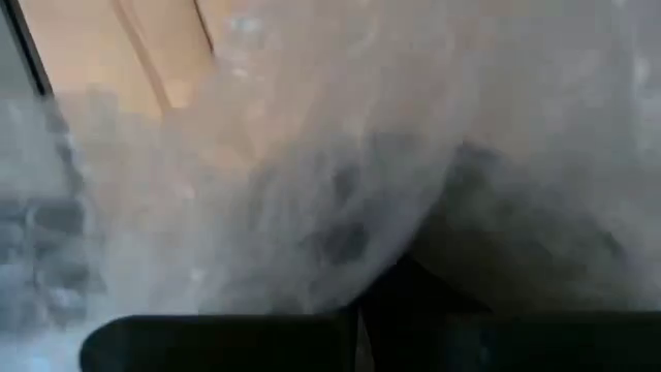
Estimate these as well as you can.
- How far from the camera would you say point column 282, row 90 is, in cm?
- 14.8 cm
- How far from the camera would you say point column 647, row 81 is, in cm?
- 10.8 cm
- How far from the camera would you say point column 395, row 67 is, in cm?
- 13.4 cm
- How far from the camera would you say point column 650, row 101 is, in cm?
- 10.9 cm
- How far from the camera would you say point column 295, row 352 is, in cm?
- 3.5 cm
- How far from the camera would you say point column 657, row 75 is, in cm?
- 10.6 cm
